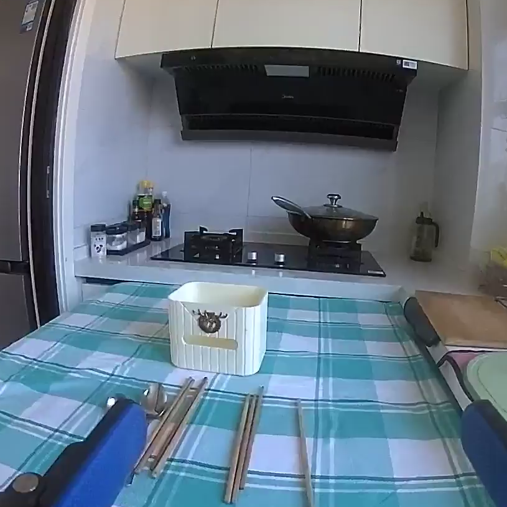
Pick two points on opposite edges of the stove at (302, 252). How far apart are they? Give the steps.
Real span ≈ 70.5 cm
Opposite edges: (180, 243), (374, 258)
Apparent span = sqrt((374 - 180)^2 + (258 - 243)^2) = 195 px
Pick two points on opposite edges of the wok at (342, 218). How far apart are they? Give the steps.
Real span ≈ 29.7 cm
Opposite edges: (288, 218), (376, 218)
Apparent span = 376 - 288 = 88 px
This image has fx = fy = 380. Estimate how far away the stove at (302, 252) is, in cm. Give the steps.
Depth = focal length * real span / apparent span = 380 * 70.5 / 195 = 137.4 cm
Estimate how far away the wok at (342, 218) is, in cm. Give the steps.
Depth = focal length * real span / apparent span = 380 * 29.7 / 88 = 128.2 cm
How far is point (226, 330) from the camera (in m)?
0.615
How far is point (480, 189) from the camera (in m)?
1.067
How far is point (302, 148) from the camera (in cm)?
154.0
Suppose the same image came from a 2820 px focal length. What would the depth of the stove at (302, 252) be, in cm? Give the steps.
Depth = focal length * real span / apparent span = 2820 * 70.5 / 195 = 1019.5 cm
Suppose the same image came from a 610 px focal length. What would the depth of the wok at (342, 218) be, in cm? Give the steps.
Depth = focal length * real span / apparent span = 610 * 29.7 / 88 = 205.9 cm
